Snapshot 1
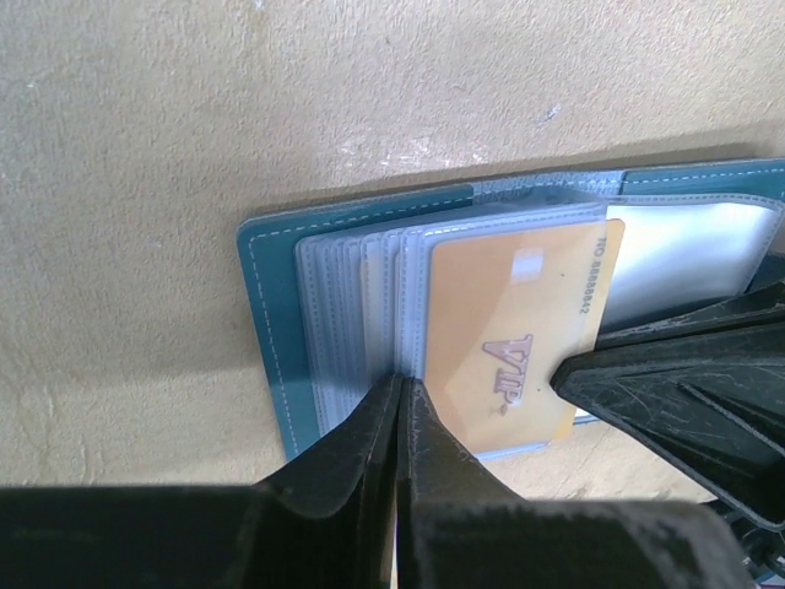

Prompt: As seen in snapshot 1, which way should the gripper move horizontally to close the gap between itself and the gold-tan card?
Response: Right.

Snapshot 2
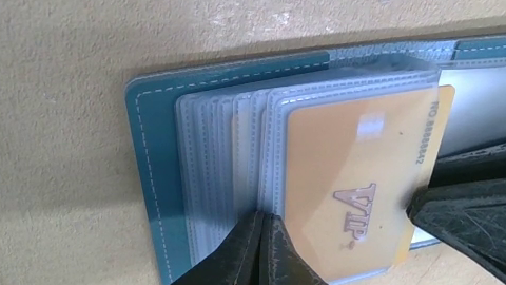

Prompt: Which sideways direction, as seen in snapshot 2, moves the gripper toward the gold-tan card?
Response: Right.

